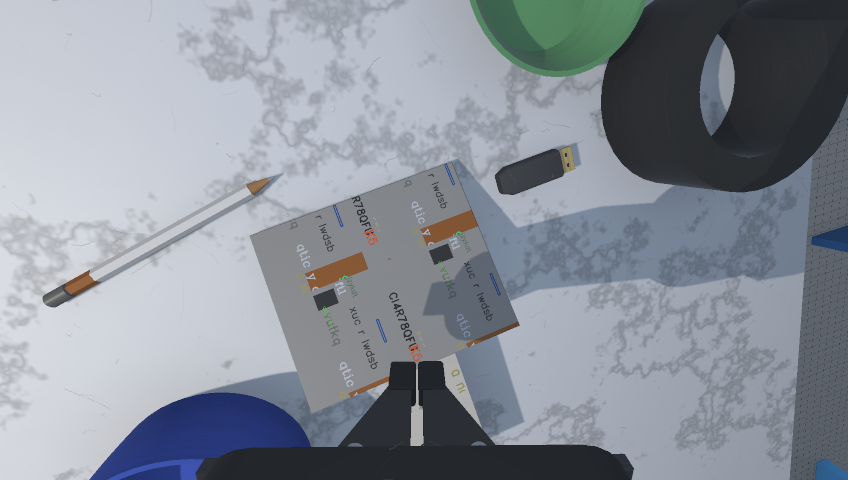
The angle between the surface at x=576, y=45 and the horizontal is 61°.
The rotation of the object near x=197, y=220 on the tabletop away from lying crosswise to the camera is 28°.
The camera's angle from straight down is 18°.
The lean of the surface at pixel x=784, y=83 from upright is 0°.
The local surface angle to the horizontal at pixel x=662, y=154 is 90°.
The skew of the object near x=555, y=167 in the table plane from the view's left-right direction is 19°.
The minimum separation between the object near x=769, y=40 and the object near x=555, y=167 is 1.1 inches.
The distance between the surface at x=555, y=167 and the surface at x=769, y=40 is 5.4 inches.
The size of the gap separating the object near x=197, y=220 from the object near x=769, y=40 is 7.5 inches.
